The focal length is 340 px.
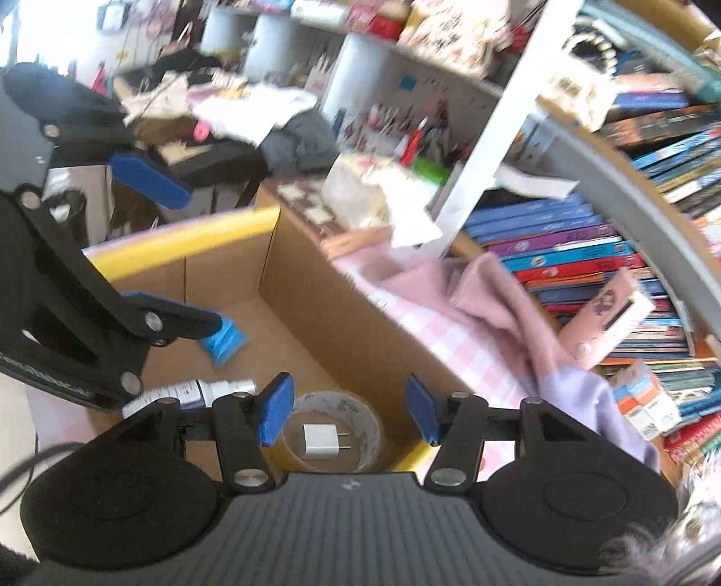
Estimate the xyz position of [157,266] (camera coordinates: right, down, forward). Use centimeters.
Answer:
(-15.1, -2.7, 23.4)

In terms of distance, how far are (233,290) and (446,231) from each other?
1.161ft

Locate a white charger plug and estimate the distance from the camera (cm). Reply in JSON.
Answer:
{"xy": [320, 441], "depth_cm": 25.1}

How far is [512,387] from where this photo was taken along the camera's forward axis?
41.3 cm

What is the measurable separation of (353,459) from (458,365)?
8.11 inches

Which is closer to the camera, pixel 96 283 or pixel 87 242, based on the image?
pixel 96 283

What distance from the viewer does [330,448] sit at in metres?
0.250

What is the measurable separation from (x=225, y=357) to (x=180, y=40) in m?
2.169

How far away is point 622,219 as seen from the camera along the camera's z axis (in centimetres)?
48.3

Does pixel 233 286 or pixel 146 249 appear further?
pixel 233 286

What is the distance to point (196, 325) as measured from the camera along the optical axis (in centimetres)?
12.8

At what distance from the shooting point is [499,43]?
36.6cm

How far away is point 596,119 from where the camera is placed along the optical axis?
31.6 cm

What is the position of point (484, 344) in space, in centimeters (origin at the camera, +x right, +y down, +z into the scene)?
(19.4, 6.3, 45.5)

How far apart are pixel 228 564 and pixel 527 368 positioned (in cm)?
46.9

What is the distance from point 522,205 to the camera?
0.503m

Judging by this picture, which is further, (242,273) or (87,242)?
(87,242)

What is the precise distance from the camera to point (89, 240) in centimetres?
116.7
